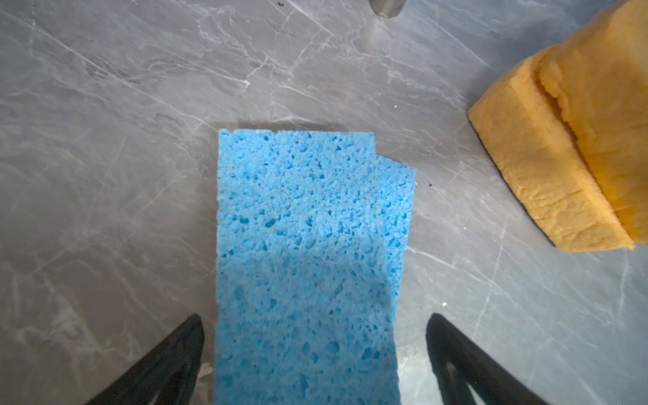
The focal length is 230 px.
Please determine how far apart the orange sponges @ x=560, y=158 and the surface at x=237, y=254 are. Answer in meters. Format: JSON -> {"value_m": 0.180}
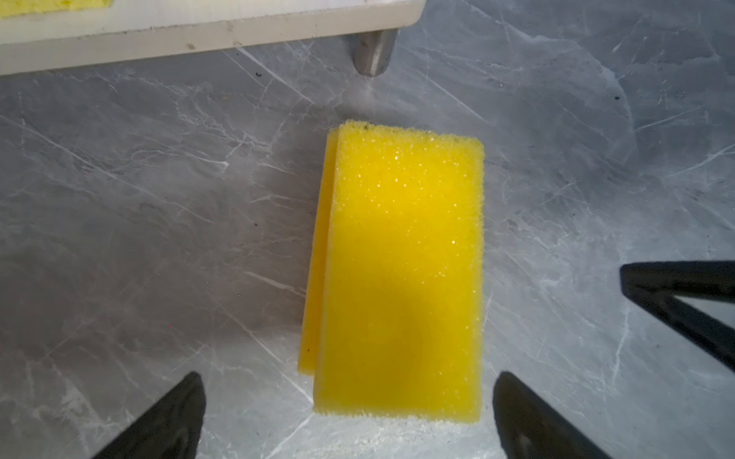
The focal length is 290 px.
Please determine how far apart the surface at x=688, y=430 and the yellow sponges @ x=404, y=275 are. Answer in meters. Format: JSON -> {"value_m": 0.233}
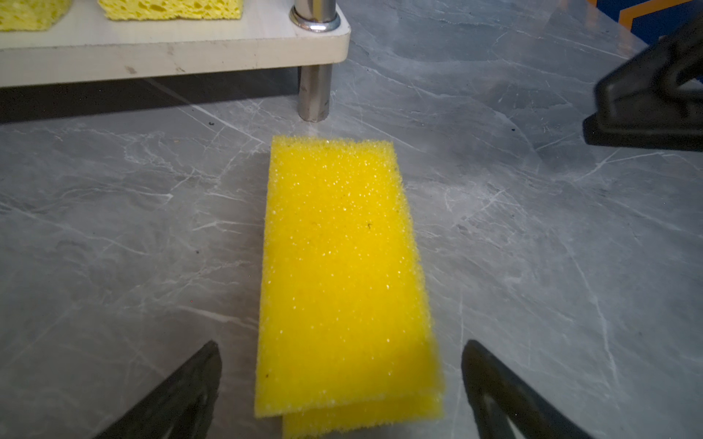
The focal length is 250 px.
Please determine how far apart the surface at x=264, y=412 and the stacked sponges @ x=339, y=247 are. Answer in meters. Format: JSON -> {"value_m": 0.059}
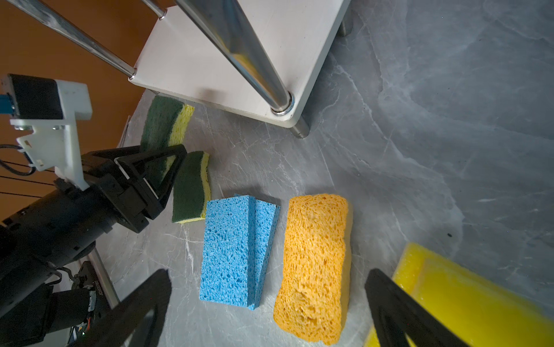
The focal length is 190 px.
Please determine how far apart the orange sponge @ x=314, y=265 and the surface at x=333, y=64 are. Answer in meters. Format: JSON -> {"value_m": 0.255}
